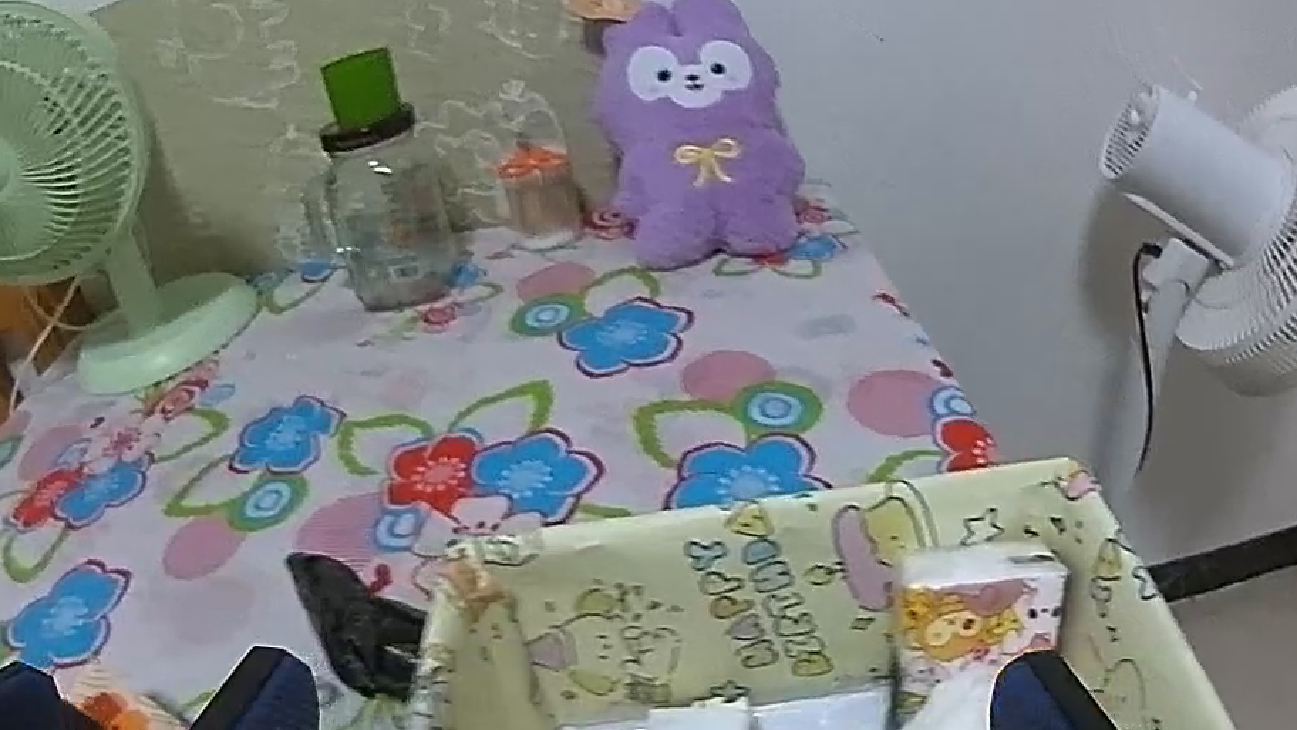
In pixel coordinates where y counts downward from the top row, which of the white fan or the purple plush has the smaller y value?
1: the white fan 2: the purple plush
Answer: 2
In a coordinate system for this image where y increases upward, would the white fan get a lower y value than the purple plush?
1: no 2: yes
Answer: 2
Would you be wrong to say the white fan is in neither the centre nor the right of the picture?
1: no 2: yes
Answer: 2
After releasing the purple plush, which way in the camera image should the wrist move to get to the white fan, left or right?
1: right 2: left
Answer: 1
